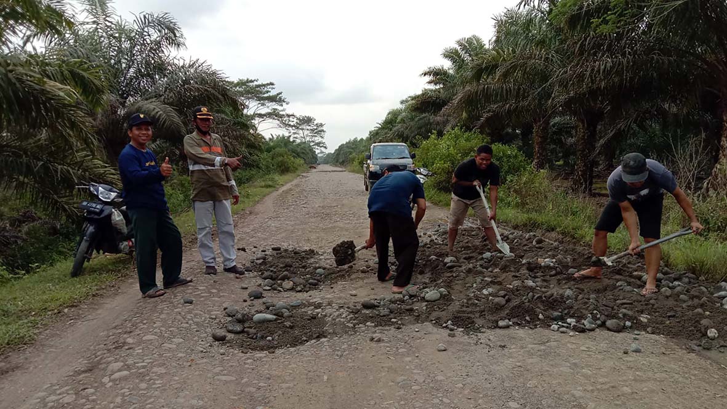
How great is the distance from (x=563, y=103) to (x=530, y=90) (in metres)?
2.61

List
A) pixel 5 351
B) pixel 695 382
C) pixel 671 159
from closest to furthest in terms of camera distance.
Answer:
pixel 695 382 < pixel 5 351 < pixel 671 159

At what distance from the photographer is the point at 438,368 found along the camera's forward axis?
3.28 meters

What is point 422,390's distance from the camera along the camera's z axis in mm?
3004

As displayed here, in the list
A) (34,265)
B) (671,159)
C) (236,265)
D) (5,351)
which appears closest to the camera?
(5,351)

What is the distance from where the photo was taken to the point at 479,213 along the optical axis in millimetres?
6301

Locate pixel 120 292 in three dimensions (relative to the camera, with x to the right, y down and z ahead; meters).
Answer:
(-2.57, 0.94, 5.13)

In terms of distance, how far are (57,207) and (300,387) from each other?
22.3ft

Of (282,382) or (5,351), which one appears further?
(5,351)

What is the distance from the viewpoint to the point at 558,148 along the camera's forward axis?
19969 mm

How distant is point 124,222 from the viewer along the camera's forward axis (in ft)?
19.9

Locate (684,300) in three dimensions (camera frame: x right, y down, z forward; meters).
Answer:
(2.84, 0.85, 4.28)

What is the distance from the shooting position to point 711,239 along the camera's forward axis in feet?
21.5

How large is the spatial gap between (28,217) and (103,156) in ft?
10.9

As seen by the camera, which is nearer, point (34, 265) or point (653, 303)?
point (653, 303)

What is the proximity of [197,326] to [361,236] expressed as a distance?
4.42 meters

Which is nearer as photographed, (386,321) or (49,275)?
(386,321)

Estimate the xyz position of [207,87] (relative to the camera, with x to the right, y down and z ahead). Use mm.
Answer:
(-4024, -3002, 12445)

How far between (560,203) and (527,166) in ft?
13.4

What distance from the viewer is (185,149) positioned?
207 inches

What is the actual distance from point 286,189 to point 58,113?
42.7 feet

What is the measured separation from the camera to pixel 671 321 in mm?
3904

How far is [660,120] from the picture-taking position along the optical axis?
44.9ft
